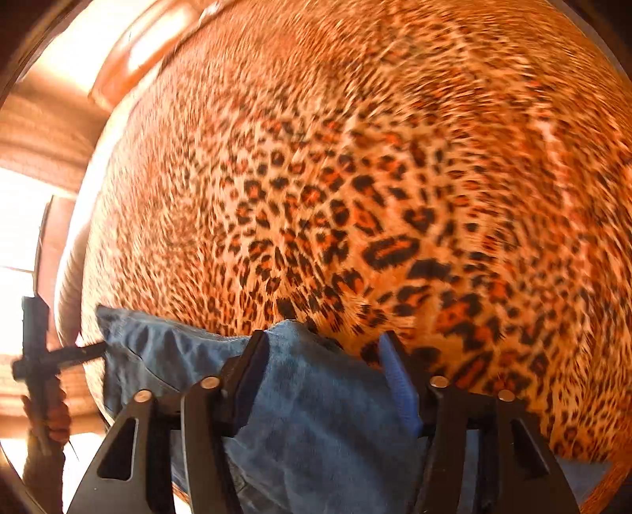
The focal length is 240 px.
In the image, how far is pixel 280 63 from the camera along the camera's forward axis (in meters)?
0.196

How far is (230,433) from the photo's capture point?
0.066 meters

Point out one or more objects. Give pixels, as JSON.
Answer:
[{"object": "jeans", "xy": [316, 414]}]

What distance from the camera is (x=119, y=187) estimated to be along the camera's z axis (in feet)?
1.211

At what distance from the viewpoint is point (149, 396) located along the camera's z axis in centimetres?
6.5
